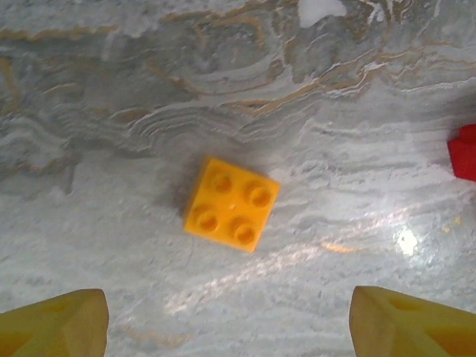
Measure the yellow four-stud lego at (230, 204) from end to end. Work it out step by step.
Physical span ≈ 3.2 cm
Edge pixels: (217, 242), (244, 168)
Apparent span = √((244 − 217)² + (242 − 168)²) = 79 px
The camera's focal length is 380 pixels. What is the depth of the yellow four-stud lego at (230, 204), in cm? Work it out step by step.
Distance = focal length × physical span ÷ apparent span = 380 × 3.2 ÷ 79 = 15.4 cm
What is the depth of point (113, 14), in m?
0.151
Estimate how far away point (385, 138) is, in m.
0.176
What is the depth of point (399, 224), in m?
0.184
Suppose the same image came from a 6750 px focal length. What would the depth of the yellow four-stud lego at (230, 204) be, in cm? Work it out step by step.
Distance = focal length × physical span ÷ apparent span = 6750 × 3.2 ÷ 79 = 273.4 cm
